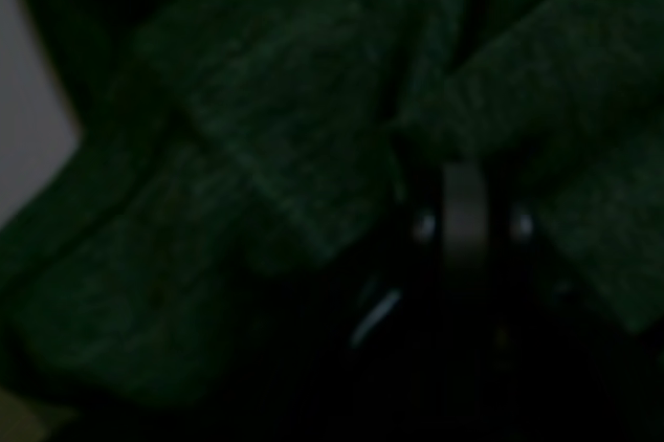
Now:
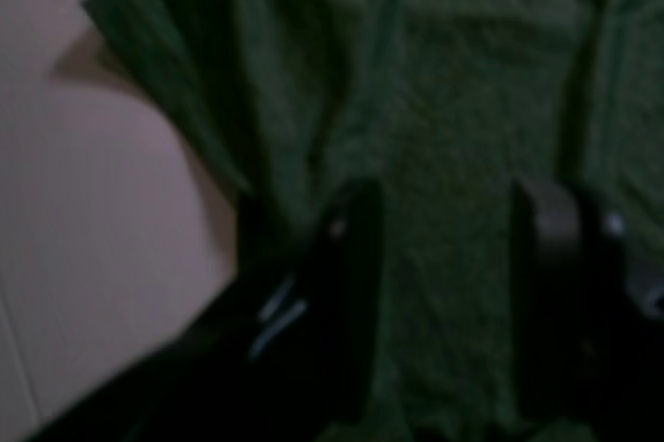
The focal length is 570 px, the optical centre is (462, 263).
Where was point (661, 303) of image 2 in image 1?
on the gripper
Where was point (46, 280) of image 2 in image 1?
out of view
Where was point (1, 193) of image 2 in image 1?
out of view
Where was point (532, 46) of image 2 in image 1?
out of view
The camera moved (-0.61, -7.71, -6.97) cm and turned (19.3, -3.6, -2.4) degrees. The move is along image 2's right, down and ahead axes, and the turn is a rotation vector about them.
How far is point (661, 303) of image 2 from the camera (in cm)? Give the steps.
Same point in image 1: it moves with the camera, so can't triangulate
Depth ~ 8.4 cm
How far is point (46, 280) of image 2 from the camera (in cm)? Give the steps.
Same point in image 1: out of view, so can't triangulate
Depth ~ 21.0 cm
